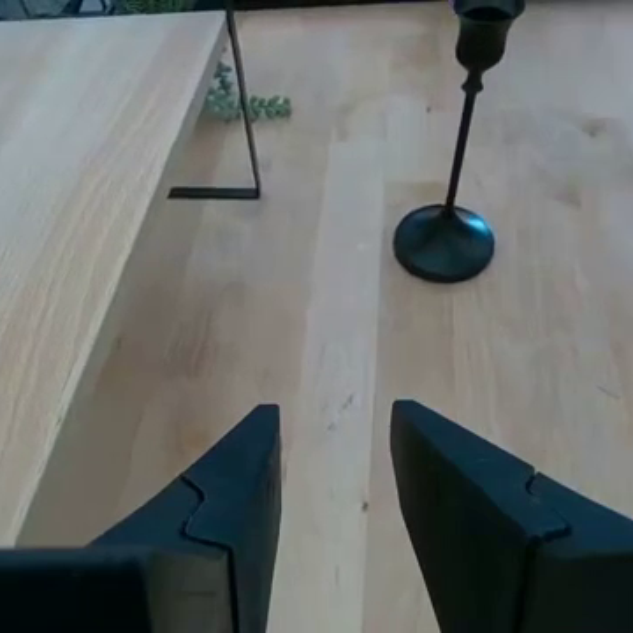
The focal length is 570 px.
What distance is the candle stick holder near column 442, row 236 from the robot's fingertips? Answer in cm.
Answer:
Approximately 31.3 centimetres
